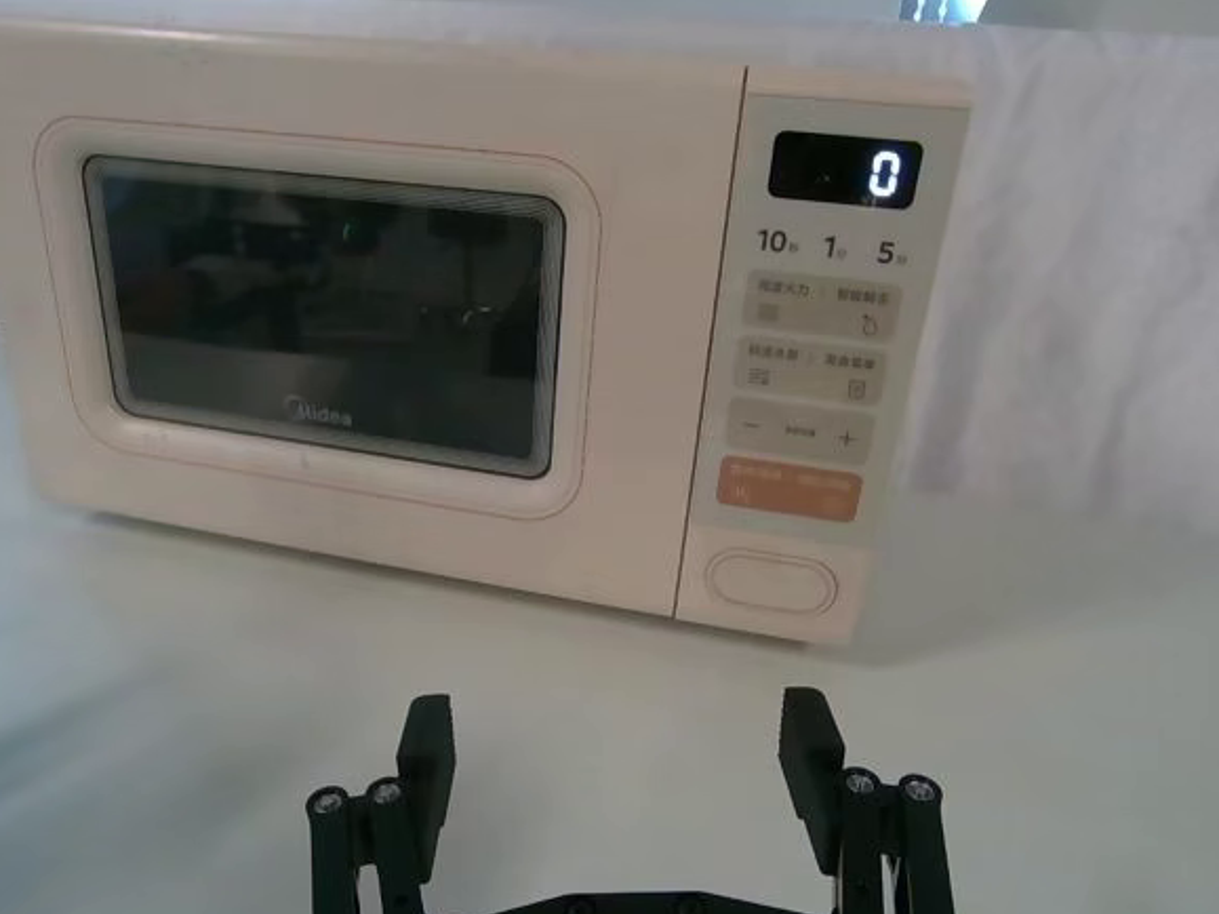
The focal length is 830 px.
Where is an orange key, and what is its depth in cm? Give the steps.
Position in the image: (792, 493)
Opposite edges: (718, 479), (858, 499)
Apparent size = √((858 - 718)² + (499 - 479)²) = 141 px
Physical size ≈ 5.8 cm
Distance from the camera = focal length × physical size / apparent size = 830 × 5.8 / 141 = 34.1 cm
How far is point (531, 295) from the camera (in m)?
0.35
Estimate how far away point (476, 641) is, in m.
0.38
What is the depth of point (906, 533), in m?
0.51
